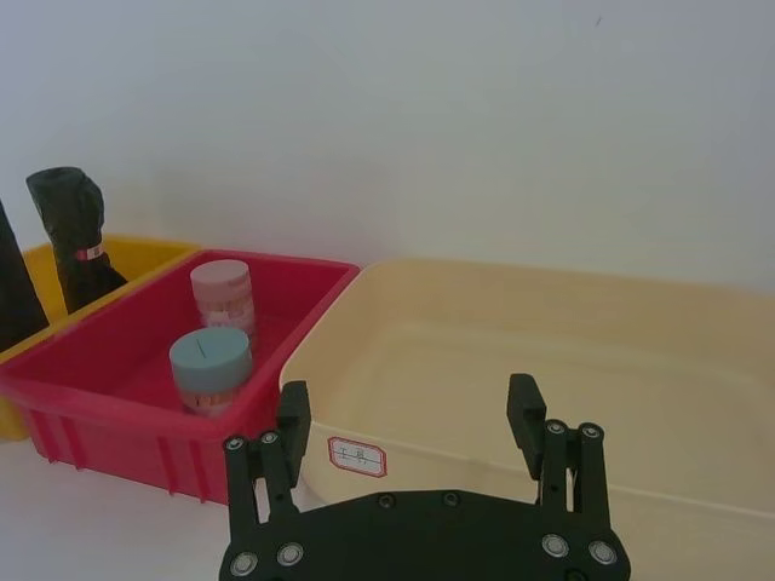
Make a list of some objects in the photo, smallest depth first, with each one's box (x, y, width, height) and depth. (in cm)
- jar with blue lid: [170, 327, 83, 89]; 28.9 cm
- red plastic bin: [0, 251, 358, 253]; 29.7 cm
- black umbrella: [0, 203, 48, 148]; 35.3 cm
- jar with pink lid: [190, 259, 66, 80]; 40.1 cm
- black umbrella: [27, 167, 99, 145]; 40.6 cm
- beige plastic bin: [282, 259, 493, 322]; 42.3 cm
- yellow plastic bin: [0, 236, 199, 203]; 52.1 cm

